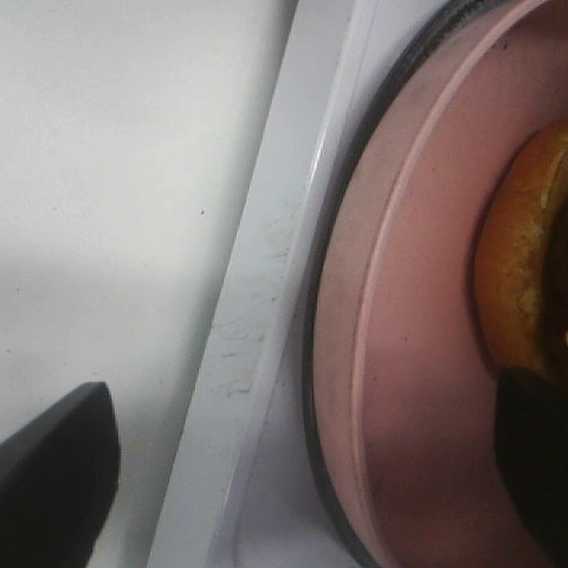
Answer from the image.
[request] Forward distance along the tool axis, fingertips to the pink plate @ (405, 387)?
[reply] 2.6 in
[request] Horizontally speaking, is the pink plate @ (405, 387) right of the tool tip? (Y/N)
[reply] Y
